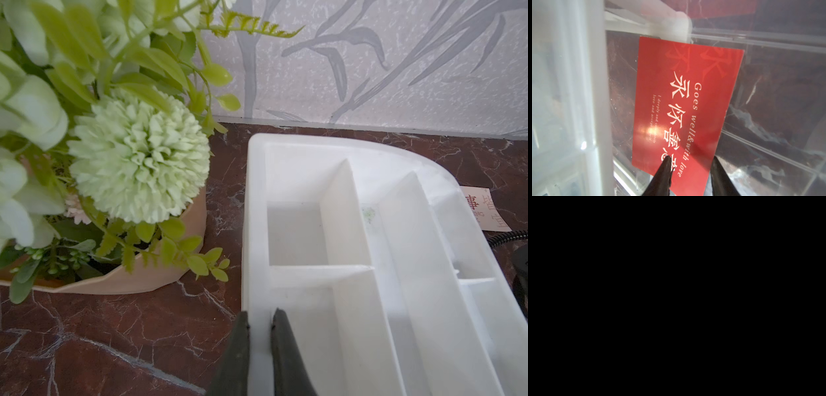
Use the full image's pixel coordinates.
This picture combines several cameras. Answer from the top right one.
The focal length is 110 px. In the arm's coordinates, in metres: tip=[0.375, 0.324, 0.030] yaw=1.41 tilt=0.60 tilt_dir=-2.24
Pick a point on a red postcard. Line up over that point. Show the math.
Red postcard: pixel (685, 106)
Where the gripper would land: (690, 160)
Gap right in the picture ≈ -0.005 m
Gap up in the picture ≈ 0.043 m
Picture right, in the arm's axes = (cos(yaw), sin(yaw)) = (cos(1.41), sin(1.41)) = (0.160, 0.987)
Picture up, in the arm's axes = (-sin(yaw), cos(yaw)) = (-0.987, 0.160)
Move = gap right · picture right + gap up · picture up = -0.005 · (0.160, 0.987) + 0.043 · (-0.987, 0.160) = (-0.043, 0.002) m
Target = tip + move = (0.375, 0.324) + (-0.043, 0.002) = (0.332, 0.326) m
Length of the move = √((-0.043)² + 0.002²) = 0.043 m
Already lined up (within 0.02 m)? 0.043 ≥ 0.02, so no
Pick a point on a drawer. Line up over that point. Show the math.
Drawer: pixel (776, 42)
Where the gripper would land: (690, 160)
Gap right in the picture ≈ 0.050 m
Gap up in the picture ≈ 0.085 m
Picture right, in the arm's axes = (cos(yaw), sin(yaw)) = (cos(1.41), sin(1.41)) = (0.160, 0.987)
Picture up, in the arm's axes = (-sin(yaw), cos(yaw)) = (-0.987, 0.160)
Move = gap right · picture right + gap up · picture up = 0.050 · (0.160, 0.987) + 0.085 · (-0.987, 0.160) = (-0.076, 0.063) m
Target = tip + move = (0.375, 0.324) + (-0.076, 0.063) = (0.299, 0.387) m
Length of the move = √((-0.076)² + 0.063²) = 0.099 m
Already lined up (within 0.02 m)? 0.099 ≥ 0.02, so no
